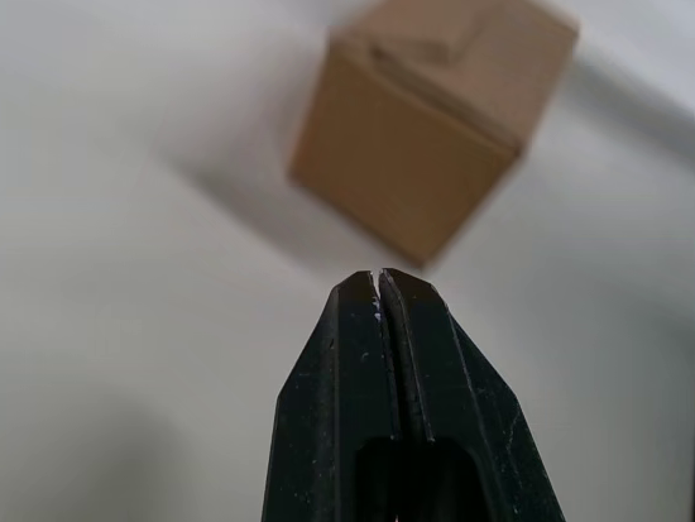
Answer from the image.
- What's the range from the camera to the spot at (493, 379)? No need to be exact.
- Around 7 centimetres
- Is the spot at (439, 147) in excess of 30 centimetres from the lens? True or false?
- False
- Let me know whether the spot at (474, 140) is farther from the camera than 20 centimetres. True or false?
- False
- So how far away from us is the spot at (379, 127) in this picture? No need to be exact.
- Around 16 centimetres
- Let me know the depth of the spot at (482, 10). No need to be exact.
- Around 19 centimetres
